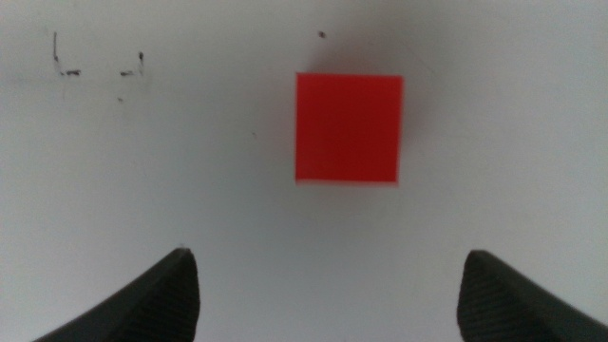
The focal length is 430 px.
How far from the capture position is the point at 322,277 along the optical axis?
26.6cm

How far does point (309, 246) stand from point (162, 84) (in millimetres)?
128

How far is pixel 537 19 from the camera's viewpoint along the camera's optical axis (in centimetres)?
23.7

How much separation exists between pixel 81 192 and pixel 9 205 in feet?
0.145

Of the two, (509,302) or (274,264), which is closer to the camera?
(509,302)

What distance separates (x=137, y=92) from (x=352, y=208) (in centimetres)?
14.2

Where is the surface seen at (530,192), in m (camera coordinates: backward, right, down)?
(-0.254, 0.133, 0.013)

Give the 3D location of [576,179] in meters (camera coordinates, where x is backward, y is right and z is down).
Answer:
(-0.253, 0.159, 0.005)

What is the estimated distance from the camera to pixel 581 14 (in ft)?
0.774

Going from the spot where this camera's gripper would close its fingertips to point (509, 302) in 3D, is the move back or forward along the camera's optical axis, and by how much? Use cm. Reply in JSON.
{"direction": "back", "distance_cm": 2.6}

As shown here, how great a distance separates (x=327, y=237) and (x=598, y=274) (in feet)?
0.550

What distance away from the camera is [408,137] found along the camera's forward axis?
250mm

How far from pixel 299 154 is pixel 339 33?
0.085 m

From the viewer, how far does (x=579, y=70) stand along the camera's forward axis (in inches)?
9.49

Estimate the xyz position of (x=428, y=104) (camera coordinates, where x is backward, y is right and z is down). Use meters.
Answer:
(-0.246, 0.071, -0.038)

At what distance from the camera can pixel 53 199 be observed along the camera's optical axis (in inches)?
10.17

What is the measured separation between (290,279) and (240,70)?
0.424 ft

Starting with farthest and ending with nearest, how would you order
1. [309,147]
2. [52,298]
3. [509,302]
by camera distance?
[52,298], [309,147], [509,302]

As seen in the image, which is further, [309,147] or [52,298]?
[52,298]

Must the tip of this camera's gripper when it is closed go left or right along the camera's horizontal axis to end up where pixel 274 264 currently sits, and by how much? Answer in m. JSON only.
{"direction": "left", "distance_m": 0.025}

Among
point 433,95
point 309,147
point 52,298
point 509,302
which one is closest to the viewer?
point 509,302

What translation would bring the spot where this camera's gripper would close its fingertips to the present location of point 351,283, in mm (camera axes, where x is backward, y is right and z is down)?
(-148, 22, 39)

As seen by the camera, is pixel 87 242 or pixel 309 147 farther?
pixel 87 242

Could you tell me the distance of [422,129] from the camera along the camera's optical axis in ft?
0.816

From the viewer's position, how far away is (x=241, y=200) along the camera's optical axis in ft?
0.846

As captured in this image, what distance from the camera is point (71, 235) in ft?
0.859

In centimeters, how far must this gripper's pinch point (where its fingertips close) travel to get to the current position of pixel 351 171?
8.3
